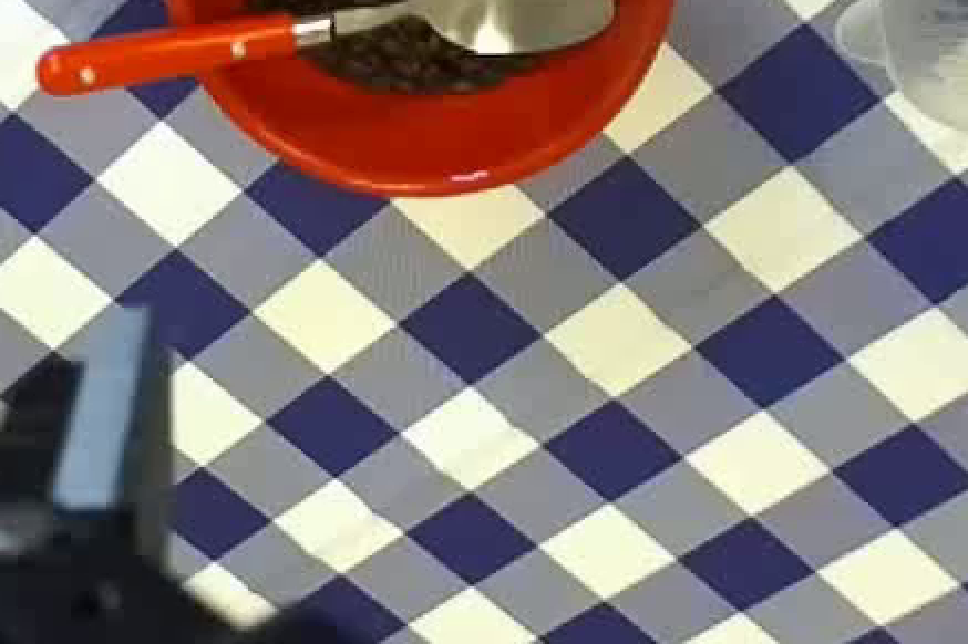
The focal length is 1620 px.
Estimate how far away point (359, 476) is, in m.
0.73
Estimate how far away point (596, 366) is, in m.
0.68
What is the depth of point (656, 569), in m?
0.74
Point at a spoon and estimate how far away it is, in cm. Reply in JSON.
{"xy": [512, 3], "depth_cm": 55.8}
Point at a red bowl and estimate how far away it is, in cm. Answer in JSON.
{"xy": [384, 142], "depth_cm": 59.9}
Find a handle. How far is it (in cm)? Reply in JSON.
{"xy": [169, 54], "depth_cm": 54.2}
